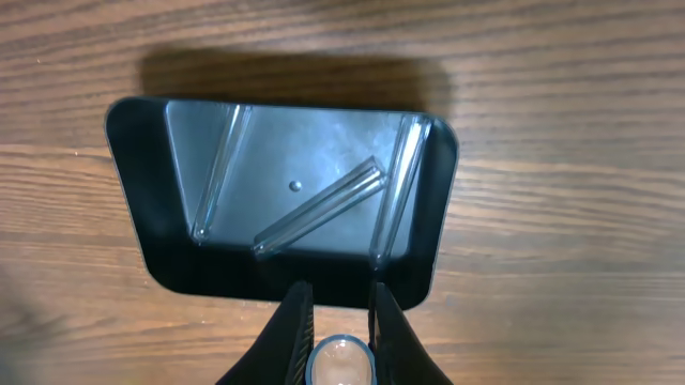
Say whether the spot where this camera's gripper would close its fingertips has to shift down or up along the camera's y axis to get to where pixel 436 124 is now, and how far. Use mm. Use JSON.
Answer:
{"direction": "up", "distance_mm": 72}

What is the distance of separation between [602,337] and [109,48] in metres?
0.413

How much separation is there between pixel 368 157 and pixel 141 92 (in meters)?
0.146

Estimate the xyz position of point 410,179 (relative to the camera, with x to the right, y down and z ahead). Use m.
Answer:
(0.045, -0.011, 0.228)

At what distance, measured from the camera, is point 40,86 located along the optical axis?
0.220 meters

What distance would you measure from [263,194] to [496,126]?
15.5 centimetres

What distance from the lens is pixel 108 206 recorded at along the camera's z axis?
0.840 feet

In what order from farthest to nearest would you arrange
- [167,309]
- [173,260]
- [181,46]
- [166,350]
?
[166,350], [167,309], [173,260], [181,46]

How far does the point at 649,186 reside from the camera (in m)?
0.223

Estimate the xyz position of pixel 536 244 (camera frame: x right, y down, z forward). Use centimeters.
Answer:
(13.9, 3.4, 24.8)

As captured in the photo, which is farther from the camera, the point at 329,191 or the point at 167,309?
the point at 167,309

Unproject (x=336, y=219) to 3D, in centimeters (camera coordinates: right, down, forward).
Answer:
(-0.3, 1.7, 24.6)

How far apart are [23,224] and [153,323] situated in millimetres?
129

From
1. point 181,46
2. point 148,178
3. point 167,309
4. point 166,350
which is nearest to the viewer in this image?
point 181,46

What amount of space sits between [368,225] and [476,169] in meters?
0.080

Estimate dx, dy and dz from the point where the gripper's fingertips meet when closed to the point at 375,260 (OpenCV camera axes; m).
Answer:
(0.025, 0.017, 0.158)

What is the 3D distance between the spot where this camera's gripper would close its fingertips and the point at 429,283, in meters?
0.133

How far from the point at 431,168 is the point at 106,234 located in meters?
0.247

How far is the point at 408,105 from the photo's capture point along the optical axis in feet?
0.682

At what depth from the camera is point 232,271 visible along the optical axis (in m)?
0.255

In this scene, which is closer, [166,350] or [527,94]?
[527,94]

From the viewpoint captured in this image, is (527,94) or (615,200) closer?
(527,94)

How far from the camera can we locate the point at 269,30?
192 mm

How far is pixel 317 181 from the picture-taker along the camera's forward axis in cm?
23.4

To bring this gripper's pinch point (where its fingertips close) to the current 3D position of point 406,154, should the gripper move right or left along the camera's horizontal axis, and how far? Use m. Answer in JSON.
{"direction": "right", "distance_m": 0.041}

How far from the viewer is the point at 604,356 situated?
0.968ft

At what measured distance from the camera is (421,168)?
224mm
